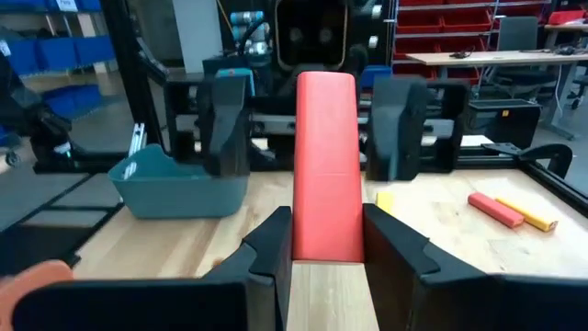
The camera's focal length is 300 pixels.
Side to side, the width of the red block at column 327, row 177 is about 2 cm.
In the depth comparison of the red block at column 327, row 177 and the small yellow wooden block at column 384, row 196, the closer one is the red block.
